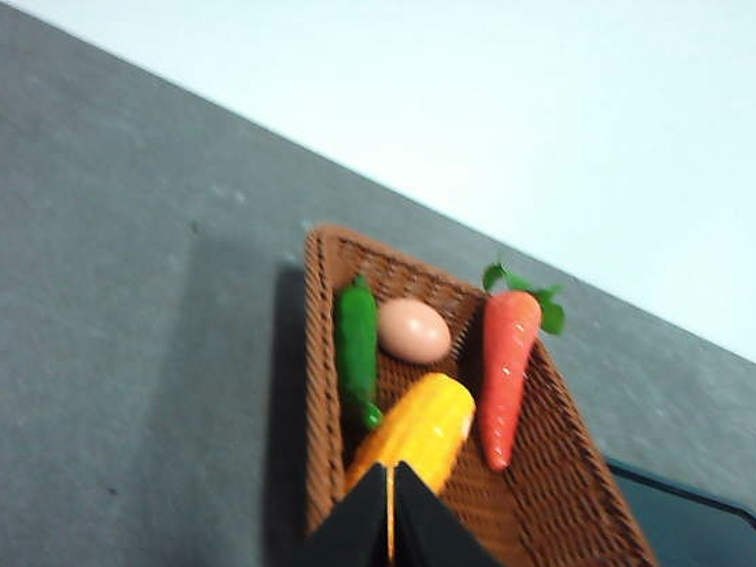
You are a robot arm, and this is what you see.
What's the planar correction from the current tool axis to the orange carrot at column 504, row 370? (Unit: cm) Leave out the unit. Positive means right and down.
[+7.7, +10.5]
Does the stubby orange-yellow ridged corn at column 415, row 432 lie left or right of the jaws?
right
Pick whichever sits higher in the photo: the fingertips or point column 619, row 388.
Point column 619, row 388
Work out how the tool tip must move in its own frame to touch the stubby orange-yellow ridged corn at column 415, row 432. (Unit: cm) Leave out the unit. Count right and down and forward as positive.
[+1.1, +8.7, +17.0]
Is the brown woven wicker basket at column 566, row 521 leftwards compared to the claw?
No
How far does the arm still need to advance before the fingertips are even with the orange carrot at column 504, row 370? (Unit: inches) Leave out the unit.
11.2
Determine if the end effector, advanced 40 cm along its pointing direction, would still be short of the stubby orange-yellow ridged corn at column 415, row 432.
No
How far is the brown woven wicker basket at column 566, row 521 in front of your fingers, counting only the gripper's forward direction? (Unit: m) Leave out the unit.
0.193
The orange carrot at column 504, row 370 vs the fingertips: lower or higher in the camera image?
Higher
